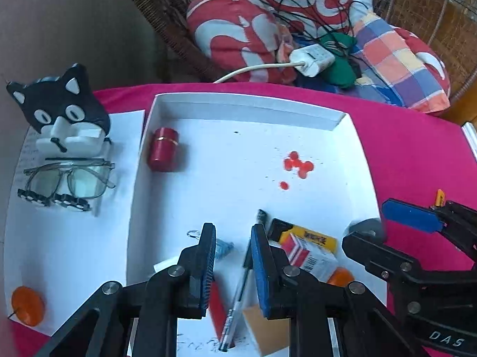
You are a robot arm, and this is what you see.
If you covered the right half of this photo with your hand, would most of the red cylinder seen at (165, 137) still be visible? Yes
If objects were handed over in order from the top of the image to the bottom, which of the white charger or the red cylinder seen at (165, 137) would be handed over first? The white charger
Consider two claims. First: the red cylinder seen at (165, 137) is farther from the lens than the white charger. Second: the white charger is farther from the lens than the red cylinder seen at (165, 137). Which one is correct, the first claim or the second claim? The second claim
If you swept your eyes up from the bottom edge of the picture, which of the red cylinder seen at (165, 137) or the white charger would you come to first? The red cylinder
Viewing this image upside down (turned, not mirrored), which side of the red cylinder seen at (165, 137) is the white charger on, right or left? Left
Starting at the middle of the photo, does the path to the white charger head towards or away from the left border? Away from
